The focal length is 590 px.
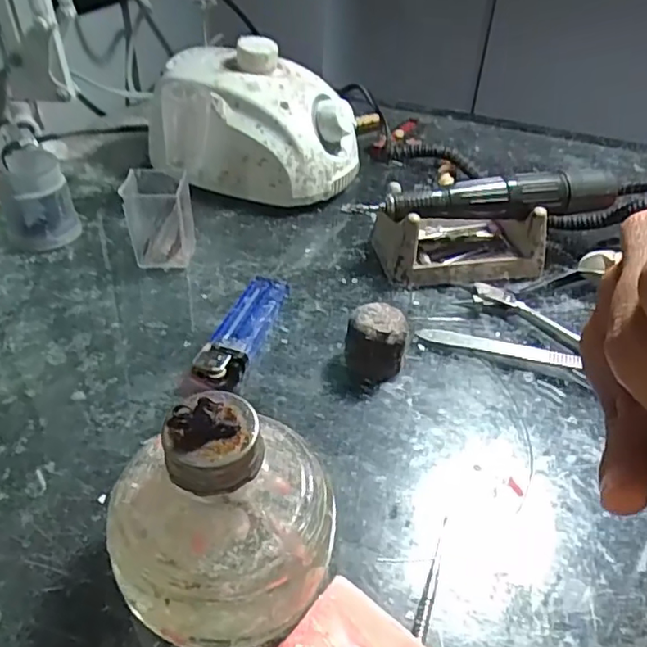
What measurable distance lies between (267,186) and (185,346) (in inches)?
5.93

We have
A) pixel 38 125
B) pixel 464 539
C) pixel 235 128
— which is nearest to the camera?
pixel 464 539

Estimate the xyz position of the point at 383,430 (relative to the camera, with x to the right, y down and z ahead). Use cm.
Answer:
(2.8, 5.0, 27.6)

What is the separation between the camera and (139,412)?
0.911ft

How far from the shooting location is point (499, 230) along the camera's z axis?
15.52 inches

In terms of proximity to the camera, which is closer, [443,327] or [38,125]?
[443,327]

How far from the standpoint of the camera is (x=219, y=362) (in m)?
0.287

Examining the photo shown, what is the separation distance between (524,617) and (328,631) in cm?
7.3

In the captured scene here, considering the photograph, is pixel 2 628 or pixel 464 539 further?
pixel 464 539

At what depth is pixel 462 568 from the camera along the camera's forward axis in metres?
0.224

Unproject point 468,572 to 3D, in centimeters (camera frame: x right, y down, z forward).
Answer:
(5.5, 9.5, 22.3)

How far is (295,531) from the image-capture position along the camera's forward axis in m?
0.185

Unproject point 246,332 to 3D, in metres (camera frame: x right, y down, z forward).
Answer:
(-0.040, 0.005, 0.307)

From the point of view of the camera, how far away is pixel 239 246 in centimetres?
38.9

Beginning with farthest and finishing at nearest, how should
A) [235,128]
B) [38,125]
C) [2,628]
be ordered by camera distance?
[38,125] > [235,128] > [2,628]

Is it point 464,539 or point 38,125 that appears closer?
point 464,539

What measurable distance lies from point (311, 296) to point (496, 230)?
0.463ft

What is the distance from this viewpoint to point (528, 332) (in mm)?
334

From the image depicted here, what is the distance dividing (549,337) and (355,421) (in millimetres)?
129

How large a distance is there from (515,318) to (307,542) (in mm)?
208

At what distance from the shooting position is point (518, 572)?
0.737ft

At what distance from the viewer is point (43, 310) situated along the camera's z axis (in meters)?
0.330

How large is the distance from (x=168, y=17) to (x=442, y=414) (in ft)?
1.781
